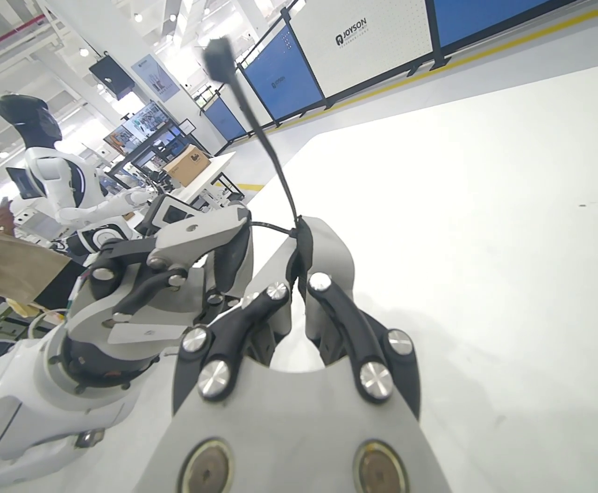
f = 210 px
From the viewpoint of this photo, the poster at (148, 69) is 2.80m away.
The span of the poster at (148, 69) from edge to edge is 0.32m.
